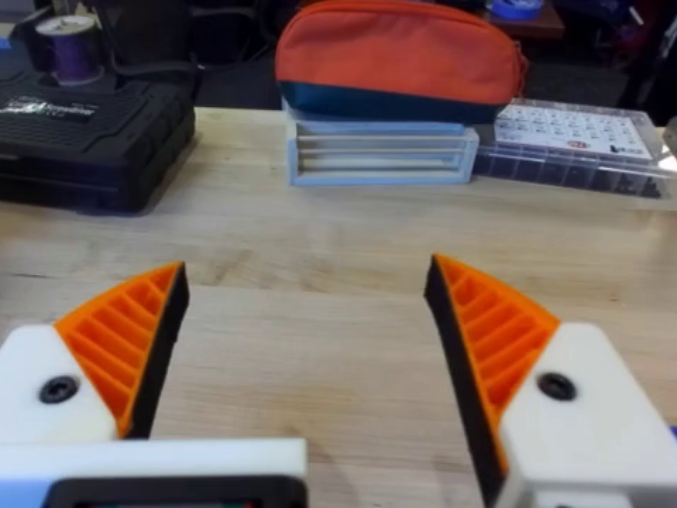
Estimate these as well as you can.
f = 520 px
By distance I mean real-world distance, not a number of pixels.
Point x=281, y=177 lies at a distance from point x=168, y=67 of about 103.9 cm.
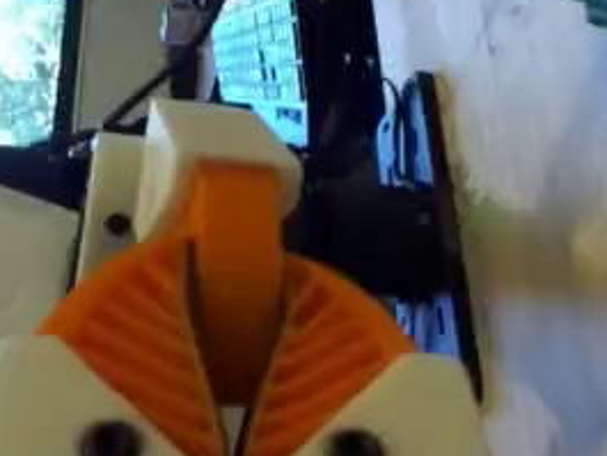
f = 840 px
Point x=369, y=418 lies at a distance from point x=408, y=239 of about 33.1 cm.
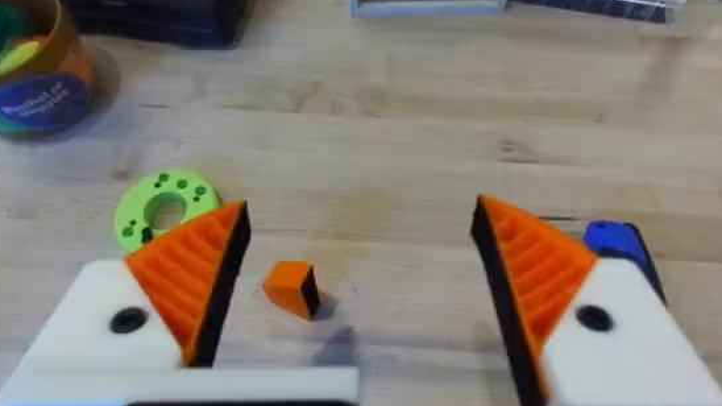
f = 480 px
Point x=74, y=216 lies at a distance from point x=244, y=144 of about 16.8 cm.
